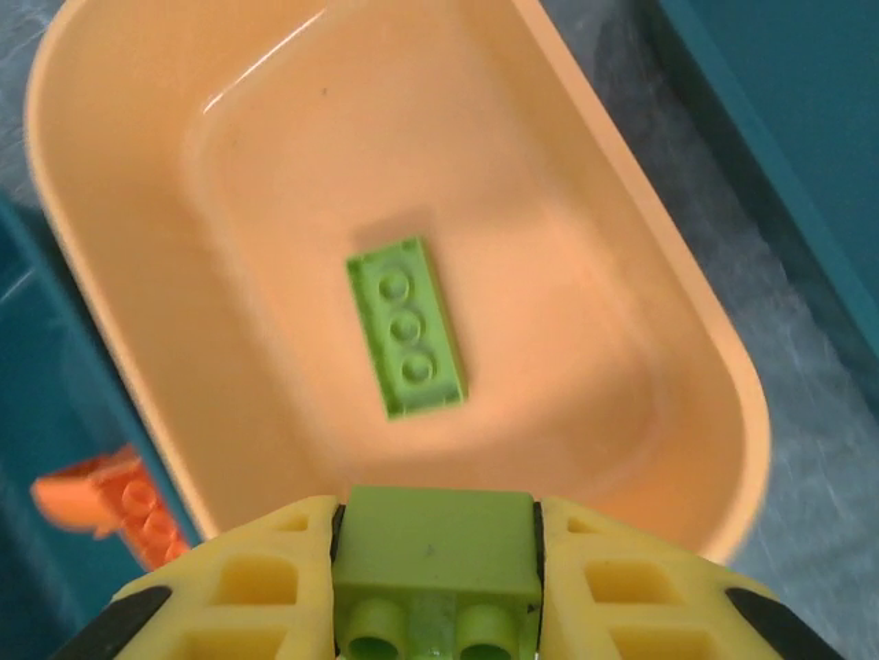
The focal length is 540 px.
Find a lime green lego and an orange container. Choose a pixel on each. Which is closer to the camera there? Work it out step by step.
Lime green lego: pixel (414, 354), depth ≈ 20.2 cm
Orange container: pixel (227, 147), depth ≈ 22.8 cm
Comparison: 20.2 < 22.8
Closer to the camera: lime green lego
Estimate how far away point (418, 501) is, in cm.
8.4
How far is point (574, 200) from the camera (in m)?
0.195
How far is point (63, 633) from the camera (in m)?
0.260
